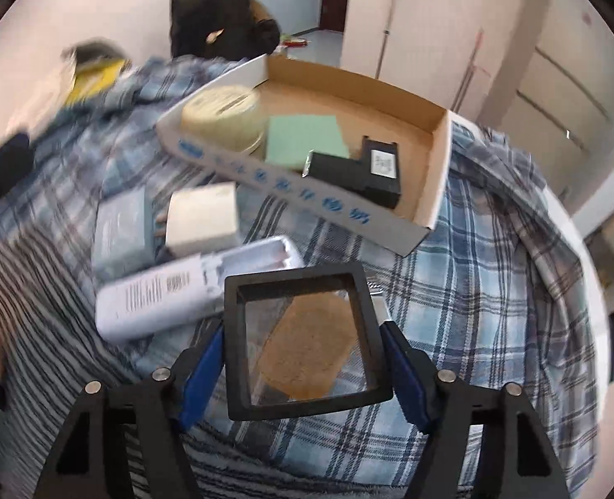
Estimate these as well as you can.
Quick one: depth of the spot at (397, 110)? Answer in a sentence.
The distance from the camera to the spot at (397, 110) is 25.3 centimeters.

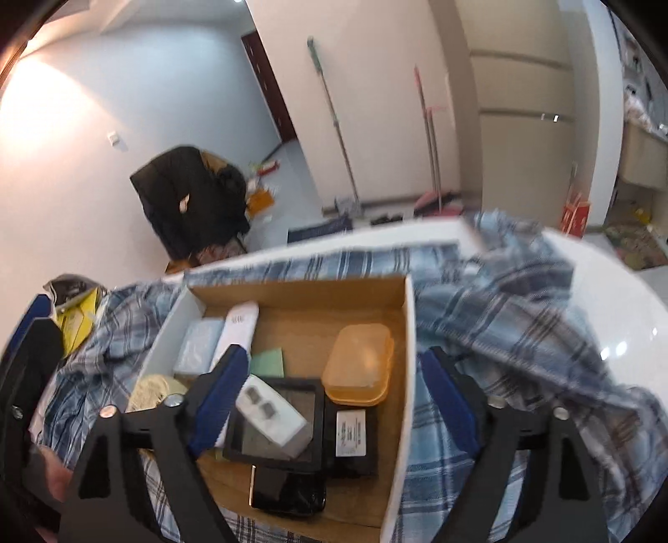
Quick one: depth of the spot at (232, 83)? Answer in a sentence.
The distance from the camera to the spot at (232, 83) is 256.2 centimeters.

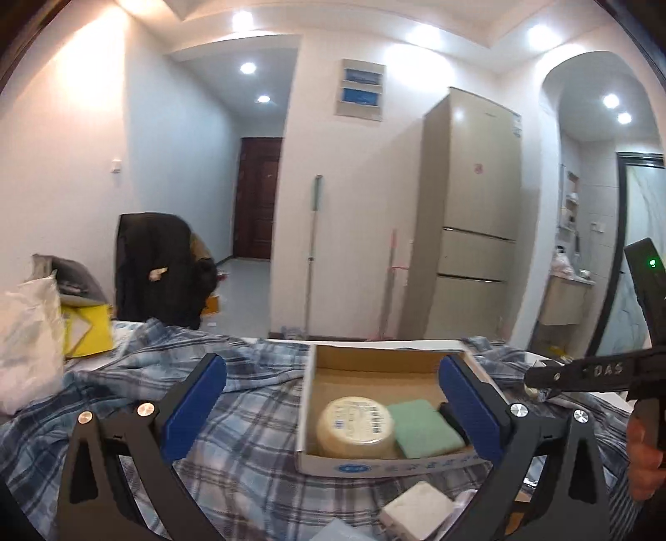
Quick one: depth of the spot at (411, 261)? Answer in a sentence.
The distance from the camera to the spot at (411, 261) is 171.5 centimeters.

